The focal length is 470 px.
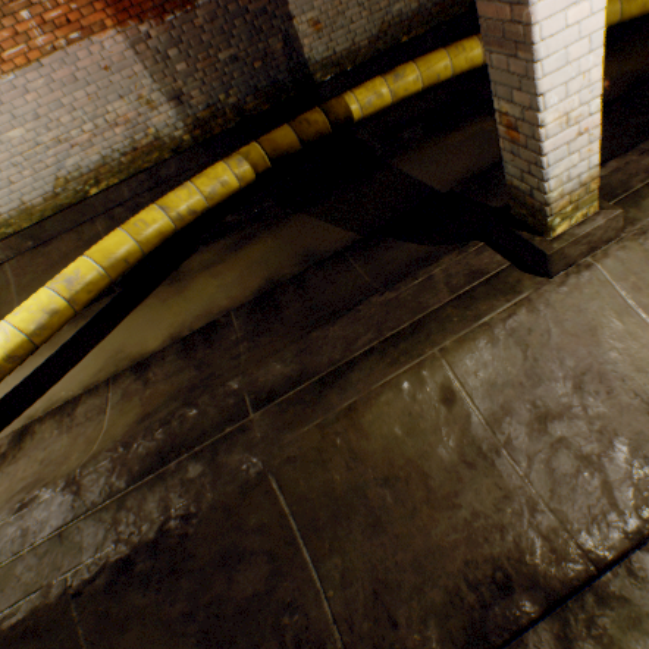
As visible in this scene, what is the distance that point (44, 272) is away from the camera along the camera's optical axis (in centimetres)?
652

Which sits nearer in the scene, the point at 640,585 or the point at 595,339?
the point at 640,585

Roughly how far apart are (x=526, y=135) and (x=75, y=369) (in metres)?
4.88

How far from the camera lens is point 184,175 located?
6653 millimetres

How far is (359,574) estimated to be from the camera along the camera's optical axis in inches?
106

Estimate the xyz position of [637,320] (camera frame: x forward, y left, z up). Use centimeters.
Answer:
(285, -202, 3)

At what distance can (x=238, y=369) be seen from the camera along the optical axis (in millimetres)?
3790

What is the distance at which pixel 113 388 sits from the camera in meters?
4.60

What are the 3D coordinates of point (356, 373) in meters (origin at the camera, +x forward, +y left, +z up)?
(3.18, -0.23, -0.31)

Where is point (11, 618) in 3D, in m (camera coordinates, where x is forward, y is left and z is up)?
(3.00, 1.71, -1.60)

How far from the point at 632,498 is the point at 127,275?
18.3ft

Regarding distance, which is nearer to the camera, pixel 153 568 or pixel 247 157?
pixel 153 568

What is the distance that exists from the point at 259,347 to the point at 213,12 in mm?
4542

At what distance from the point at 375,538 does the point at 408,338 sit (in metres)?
1.21

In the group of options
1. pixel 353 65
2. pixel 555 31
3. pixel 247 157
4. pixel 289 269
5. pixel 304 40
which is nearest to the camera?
pixel 555 31

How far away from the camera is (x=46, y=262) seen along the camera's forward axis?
21.6 feet

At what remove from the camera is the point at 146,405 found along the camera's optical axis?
4.16 m

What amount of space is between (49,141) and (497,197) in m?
5.54

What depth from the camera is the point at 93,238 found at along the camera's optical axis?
6578 millimetres

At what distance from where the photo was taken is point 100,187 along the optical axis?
21.7 feet

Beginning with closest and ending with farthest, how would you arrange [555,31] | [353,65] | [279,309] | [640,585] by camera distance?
1. [555,31]
2. [640,585]
3. [279,309]
4. [353,65]

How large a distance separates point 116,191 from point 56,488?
14.4 feet

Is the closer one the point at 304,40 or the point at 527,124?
the point at 527,124
